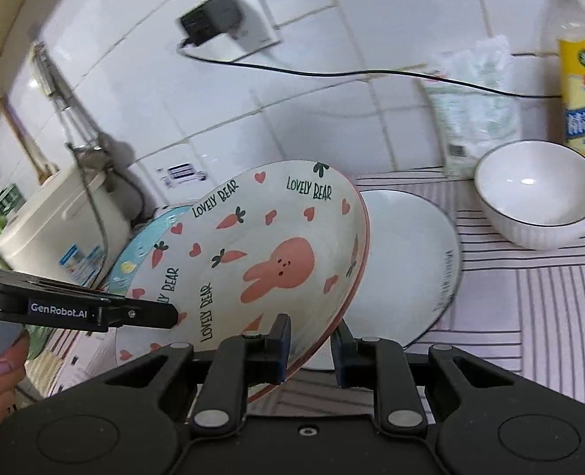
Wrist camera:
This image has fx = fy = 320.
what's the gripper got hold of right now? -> It's holding a plate by the edge.
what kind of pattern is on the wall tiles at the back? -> The tiles are white with small dark purplish floral motifs at their corners.
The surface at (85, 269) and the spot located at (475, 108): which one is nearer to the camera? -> spot located at (475, 108)
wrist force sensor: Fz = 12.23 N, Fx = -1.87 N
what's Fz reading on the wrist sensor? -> Fz is reading 12.23 N.
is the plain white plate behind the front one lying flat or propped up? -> It's propped up on its edge, facing the camera.
